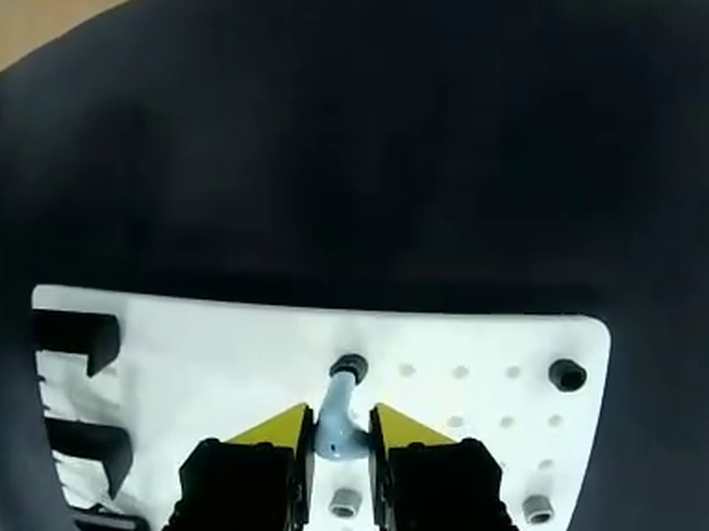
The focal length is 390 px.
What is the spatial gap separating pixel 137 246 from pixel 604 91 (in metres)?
0.22

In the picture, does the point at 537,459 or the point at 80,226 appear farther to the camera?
the point at 80,226

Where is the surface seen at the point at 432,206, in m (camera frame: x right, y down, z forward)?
(0.029, -0.022, 0.143)

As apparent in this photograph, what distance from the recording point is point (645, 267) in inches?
4.99

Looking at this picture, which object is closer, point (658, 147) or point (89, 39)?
point (658, 147)

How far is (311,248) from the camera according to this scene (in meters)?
0.15

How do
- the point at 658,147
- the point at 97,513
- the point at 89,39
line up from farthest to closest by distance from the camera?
1. the point at 89,39
2. the point at 97,513
3. the point at 658,147

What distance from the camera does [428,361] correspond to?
0.14m

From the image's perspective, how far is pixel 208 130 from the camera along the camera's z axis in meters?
0.16

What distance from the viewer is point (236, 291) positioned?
15.9 centimetres

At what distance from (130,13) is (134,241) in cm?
14.9

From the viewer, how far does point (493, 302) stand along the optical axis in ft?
0.46

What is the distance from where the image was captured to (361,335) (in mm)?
144

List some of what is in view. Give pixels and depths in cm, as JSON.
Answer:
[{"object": "small pale earbud", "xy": [341, 396], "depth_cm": 10.9}, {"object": "board", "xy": [476, 363], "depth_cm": 13.7}]

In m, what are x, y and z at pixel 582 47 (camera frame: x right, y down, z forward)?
(0.098, -0.095, 0.130)

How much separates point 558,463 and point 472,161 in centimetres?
12.7

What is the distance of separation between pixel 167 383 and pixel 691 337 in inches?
9.34

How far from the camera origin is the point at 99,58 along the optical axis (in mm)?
180
